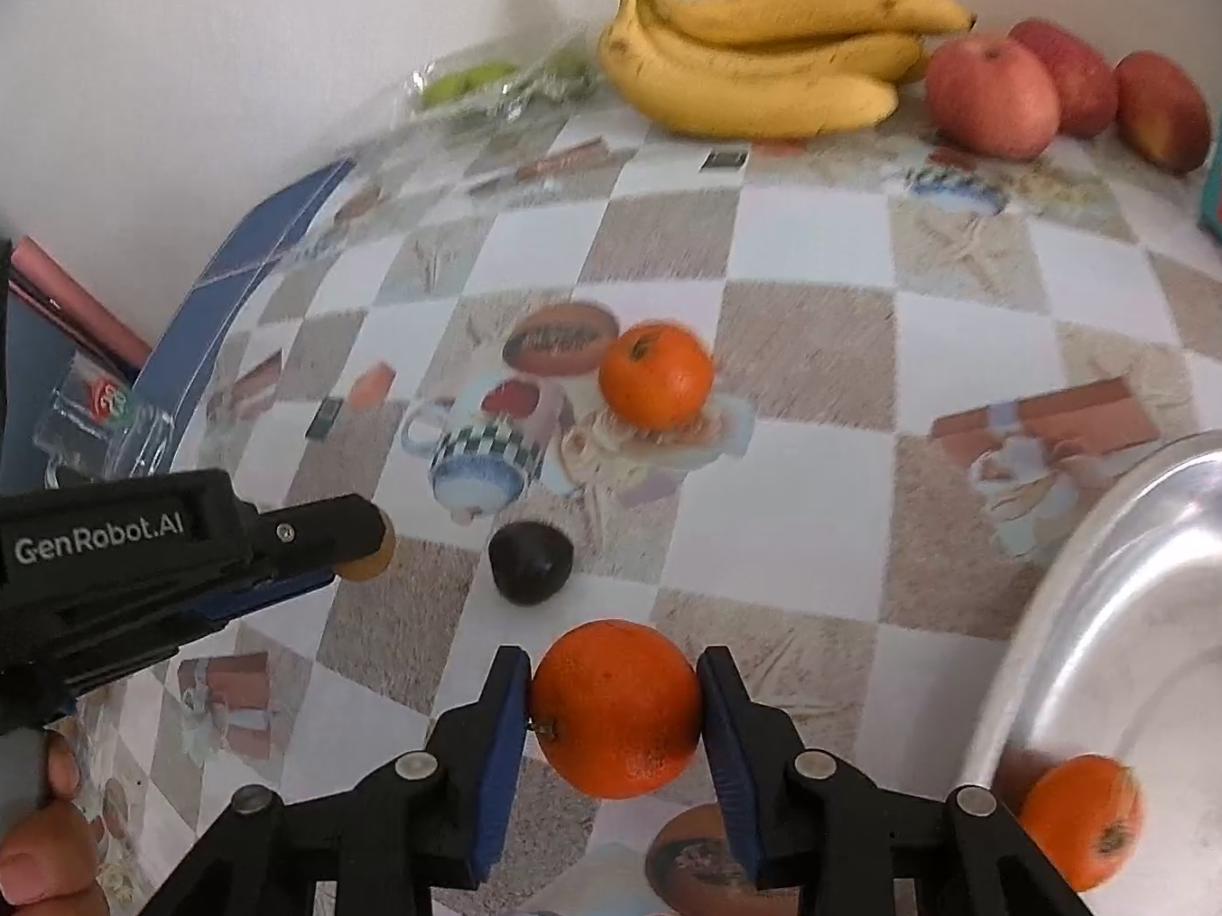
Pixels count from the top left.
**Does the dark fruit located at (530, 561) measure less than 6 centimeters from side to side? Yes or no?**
yes

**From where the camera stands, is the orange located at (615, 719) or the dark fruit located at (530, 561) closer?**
the orange

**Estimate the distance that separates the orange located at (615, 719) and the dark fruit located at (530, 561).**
7.3 centimeters

